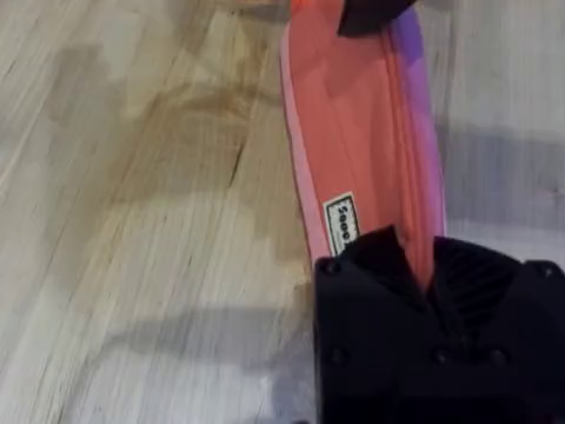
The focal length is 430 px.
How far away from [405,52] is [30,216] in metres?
0.238

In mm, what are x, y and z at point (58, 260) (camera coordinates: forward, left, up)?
(262, 133, -29)

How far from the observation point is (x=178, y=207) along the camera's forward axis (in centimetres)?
27.4

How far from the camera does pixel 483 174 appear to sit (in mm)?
280

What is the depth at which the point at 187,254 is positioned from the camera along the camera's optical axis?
0.263 meters

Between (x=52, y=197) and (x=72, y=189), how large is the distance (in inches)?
0.50

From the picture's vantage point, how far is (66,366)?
0.241 m

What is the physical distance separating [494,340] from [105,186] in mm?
246

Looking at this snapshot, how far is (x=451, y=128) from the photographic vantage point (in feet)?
0.960

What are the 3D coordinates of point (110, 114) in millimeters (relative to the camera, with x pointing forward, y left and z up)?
(299, 116, 66)

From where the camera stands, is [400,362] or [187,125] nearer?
[400,362]

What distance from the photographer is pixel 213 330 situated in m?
0.246

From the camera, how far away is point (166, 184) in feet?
0.918

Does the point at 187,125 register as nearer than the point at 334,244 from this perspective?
No

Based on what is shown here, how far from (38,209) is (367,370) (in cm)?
24.7

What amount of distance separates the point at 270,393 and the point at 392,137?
15.0 cm

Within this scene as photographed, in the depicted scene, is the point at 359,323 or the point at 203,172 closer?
the point at 359,323

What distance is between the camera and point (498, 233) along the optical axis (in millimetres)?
265

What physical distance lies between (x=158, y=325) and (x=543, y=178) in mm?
262

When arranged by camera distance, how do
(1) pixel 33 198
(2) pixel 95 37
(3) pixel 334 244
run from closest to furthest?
(3) pixel 334 244 → (1) pixel 33 198 → (2) pixel 95 37

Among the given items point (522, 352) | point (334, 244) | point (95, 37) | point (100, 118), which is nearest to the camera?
point (522, 352)

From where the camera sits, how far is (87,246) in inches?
10.45

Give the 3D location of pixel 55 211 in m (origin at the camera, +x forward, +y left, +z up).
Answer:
(0.274, 0.140, 0.000)
